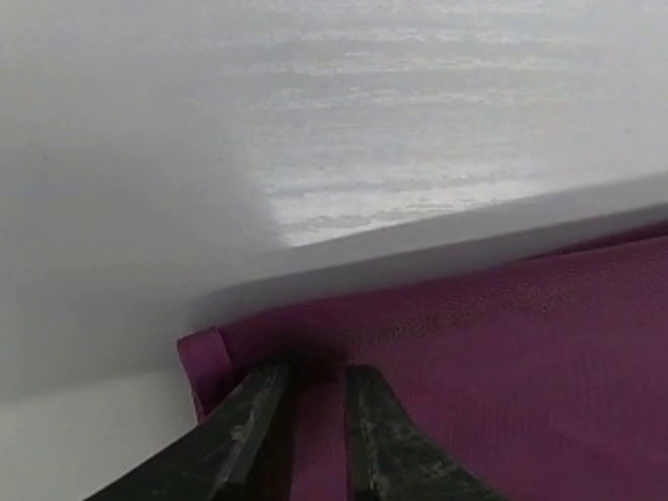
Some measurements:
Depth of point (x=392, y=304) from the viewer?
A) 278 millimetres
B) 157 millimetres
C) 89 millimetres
B

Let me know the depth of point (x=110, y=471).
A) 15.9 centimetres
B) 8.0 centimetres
A

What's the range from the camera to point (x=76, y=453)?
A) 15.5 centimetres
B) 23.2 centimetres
A

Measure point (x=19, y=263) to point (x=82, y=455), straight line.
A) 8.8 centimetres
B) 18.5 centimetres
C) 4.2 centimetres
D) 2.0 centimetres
C

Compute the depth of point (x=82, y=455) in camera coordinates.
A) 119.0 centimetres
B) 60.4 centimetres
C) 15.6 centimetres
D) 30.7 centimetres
C

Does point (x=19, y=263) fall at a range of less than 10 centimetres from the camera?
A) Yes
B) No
B

